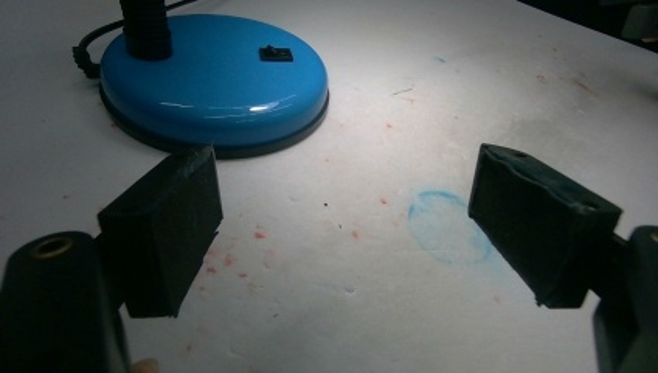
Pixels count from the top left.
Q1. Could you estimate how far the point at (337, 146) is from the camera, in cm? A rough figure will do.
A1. I'd estimate 21 centimeters.

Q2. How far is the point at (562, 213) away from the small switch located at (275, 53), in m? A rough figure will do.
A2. Approximately 0.20 meters.

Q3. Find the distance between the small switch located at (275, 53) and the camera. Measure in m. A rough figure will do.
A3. Looks like 0.22 meters.

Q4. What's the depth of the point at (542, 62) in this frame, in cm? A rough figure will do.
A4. Close to 37 centimeters.

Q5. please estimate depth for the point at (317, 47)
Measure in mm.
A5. Approximately 301 millimeters.

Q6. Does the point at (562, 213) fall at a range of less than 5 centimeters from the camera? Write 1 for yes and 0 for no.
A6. 0

